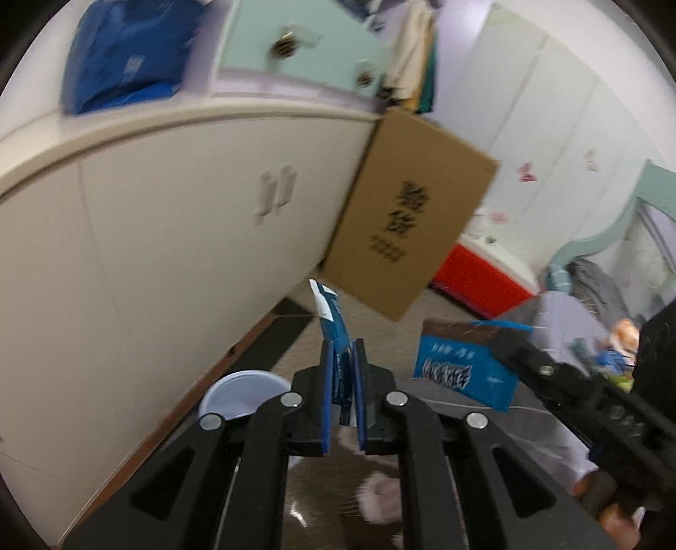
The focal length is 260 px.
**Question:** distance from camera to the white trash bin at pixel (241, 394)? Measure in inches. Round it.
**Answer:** 23 in

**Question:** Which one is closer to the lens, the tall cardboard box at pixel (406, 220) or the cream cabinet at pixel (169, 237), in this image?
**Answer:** The cream cabinet

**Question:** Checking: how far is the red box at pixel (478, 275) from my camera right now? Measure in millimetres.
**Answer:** 1284 mm

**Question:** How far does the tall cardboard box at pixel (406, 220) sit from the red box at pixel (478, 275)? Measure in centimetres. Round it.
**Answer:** 64 cm

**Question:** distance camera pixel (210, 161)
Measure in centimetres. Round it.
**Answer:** 32 cm

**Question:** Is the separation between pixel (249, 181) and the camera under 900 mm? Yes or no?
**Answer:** Yes

